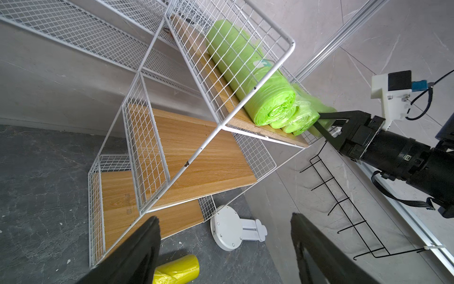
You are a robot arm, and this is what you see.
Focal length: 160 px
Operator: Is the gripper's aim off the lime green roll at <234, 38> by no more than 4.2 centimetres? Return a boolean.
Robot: false
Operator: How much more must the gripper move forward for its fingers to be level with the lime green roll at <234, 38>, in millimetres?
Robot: 146
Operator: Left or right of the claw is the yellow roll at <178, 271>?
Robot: left
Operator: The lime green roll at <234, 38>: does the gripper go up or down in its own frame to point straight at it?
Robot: up
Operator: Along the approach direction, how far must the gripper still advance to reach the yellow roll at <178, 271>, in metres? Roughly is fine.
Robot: 0.13
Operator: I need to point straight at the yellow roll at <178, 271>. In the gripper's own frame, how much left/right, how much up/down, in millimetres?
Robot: left 110, down 337
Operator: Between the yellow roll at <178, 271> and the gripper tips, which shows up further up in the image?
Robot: the gripper tips
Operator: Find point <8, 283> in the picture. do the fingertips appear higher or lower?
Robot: higher
